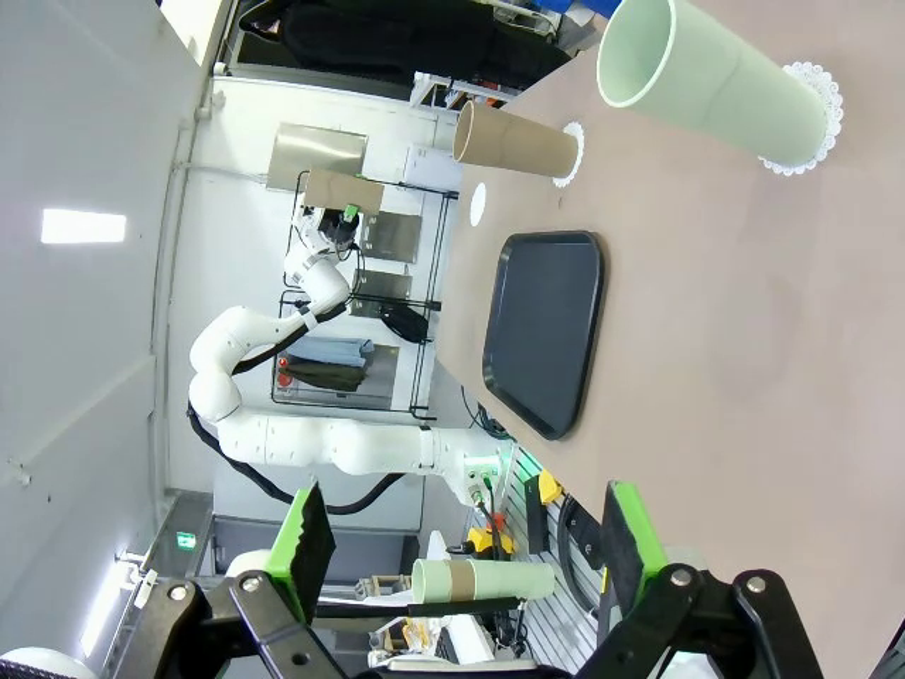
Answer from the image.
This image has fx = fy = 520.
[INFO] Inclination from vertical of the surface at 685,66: 4°
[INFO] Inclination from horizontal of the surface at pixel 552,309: 1°
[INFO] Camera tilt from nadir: 75°
